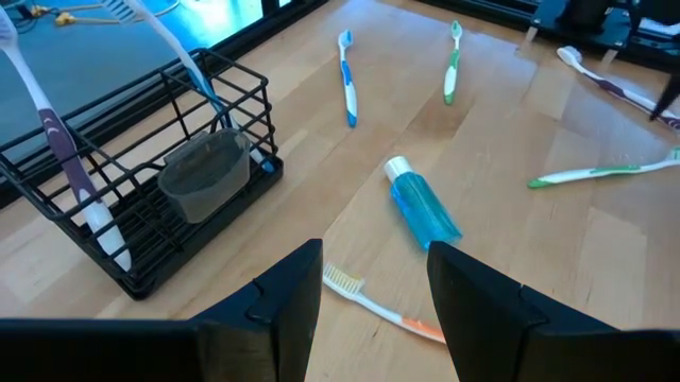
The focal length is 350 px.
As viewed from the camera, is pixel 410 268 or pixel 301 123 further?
pixel 301 123

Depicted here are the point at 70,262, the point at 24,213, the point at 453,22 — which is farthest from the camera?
the point at 453,22

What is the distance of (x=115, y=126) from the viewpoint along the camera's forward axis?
1.109 ft

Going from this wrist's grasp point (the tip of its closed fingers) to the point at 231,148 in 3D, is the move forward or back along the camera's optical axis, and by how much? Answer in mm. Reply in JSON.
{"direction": "forward", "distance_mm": 113}

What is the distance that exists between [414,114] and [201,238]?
0.259 metres

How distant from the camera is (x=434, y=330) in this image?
23.6cm

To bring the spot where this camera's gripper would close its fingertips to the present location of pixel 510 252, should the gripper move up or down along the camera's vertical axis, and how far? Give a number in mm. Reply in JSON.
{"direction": "down", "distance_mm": 29}

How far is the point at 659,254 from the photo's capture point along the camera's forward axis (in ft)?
0.940

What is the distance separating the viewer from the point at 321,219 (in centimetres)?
29.5

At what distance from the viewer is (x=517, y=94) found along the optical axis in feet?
1.376

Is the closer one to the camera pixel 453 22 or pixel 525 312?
pixel 525 312

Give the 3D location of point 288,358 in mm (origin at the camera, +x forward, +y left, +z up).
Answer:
(67, 11, -32)

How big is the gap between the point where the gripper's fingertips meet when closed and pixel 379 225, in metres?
0.185

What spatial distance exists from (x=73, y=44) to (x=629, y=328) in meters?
2.685

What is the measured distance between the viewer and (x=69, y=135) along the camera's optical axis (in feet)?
0.669

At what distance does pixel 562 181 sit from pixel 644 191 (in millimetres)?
80

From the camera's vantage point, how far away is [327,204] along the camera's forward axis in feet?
1.003

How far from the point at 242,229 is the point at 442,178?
18.9 centimetres

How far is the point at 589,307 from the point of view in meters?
0.255

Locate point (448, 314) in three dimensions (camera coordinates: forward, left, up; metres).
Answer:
(0.090, -0.028, -0.032)

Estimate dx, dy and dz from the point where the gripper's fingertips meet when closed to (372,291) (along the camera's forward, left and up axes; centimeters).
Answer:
(14.7, -1.2, -5.3)

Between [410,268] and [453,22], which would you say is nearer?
[410,268]

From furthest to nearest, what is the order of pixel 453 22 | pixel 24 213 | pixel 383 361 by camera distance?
pixel 453 22
pixel 24 213
pixel 383 361

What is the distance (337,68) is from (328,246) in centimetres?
26.0

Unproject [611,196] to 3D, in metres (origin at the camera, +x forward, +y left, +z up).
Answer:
(0.323, -0.254, -0.002)

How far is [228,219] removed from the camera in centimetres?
28.3

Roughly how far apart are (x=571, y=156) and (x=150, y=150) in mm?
428
